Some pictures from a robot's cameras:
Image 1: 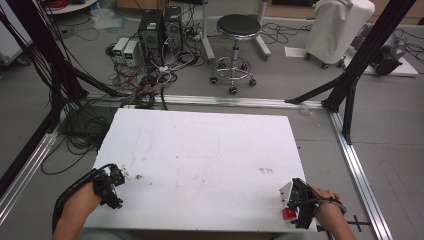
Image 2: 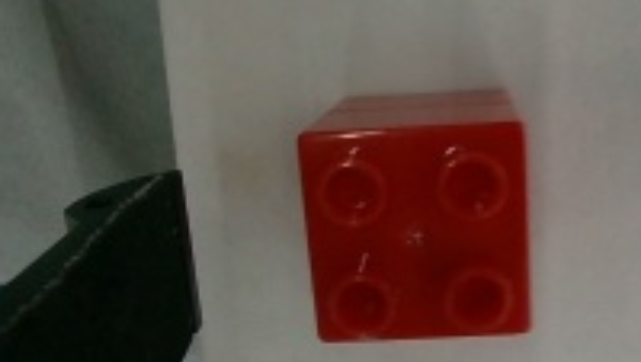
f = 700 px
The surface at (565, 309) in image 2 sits 136 millimetres from the camera.
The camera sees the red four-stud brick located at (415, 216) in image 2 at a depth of 96 millimetres.
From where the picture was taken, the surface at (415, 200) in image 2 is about 95 millimetres away.
